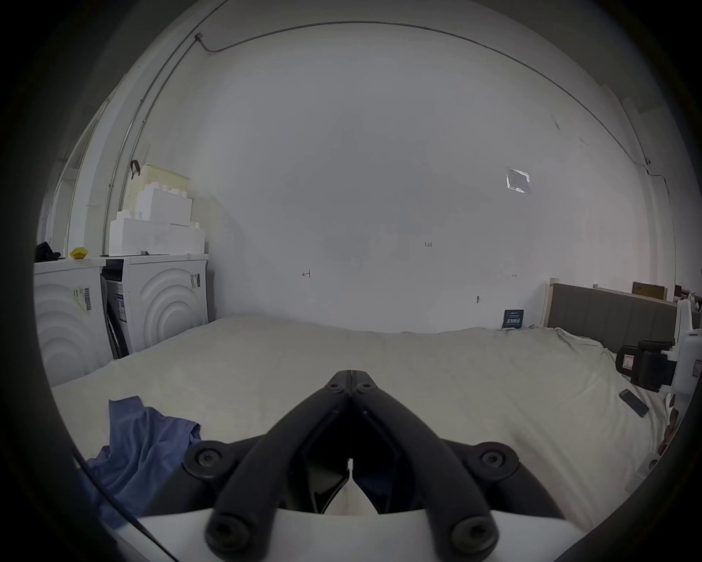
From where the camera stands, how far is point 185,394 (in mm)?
344

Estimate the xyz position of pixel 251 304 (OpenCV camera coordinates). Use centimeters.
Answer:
(-58.8, 13.4, 111.7)

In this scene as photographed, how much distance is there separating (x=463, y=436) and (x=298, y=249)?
1046mm

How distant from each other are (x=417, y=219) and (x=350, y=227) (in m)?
0.359

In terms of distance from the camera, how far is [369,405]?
0.076 meters

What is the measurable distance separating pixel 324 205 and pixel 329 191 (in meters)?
0.080

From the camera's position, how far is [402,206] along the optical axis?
102.6 centimetres

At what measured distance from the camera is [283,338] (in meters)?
0.801

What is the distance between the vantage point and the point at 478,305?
3.461 ft

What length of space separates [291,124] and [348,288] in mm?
1056

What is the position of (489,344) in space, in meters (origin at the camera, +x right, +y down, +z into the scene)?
(0.628, 0.287, 0.786)

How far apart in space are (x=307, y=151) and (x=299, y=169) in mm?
121

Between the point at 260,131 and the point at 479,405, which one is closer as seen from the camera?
the point at 479,405

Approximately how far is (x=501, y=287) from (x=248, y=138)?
1.827 metres

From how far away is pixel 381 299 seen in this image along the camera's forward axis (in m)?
1.076

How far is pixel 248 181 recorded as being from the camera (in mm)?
1050

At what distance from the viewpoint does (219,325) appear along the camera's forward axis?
834 mm

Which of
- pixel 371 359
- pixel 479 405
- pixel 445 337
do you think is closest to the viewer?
pixel 479 405

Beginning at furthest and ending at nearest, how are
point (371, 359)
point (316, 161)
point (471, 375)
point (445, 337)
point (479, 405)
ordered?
point (316, 161)
point (445, 337)
point (371, 359)
point (471, 375)
point (479, 405)

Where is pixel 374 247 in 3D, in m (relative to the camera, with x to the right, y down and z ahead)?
(0.118, -0.179, 1.054)

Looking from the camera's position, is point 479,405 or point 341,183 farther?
point 341,183

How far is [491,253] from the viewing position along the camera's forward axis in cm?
102.4
